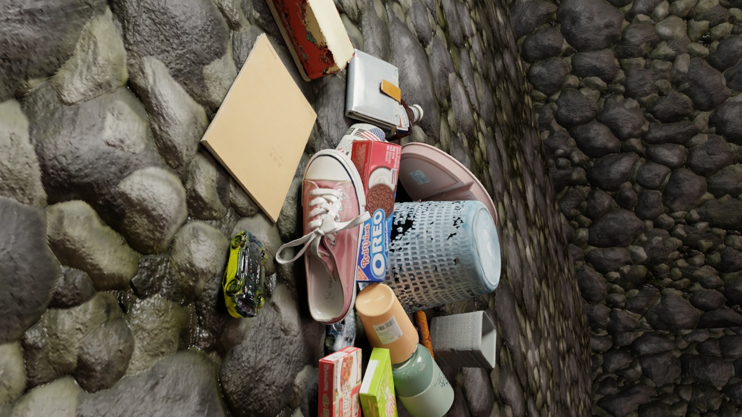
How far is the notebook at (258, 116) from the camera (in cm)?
69.9
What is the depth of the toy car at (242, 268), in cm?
59.8
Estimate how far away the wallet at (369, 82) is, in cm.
93.6
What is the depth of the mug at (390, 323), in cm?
80.5
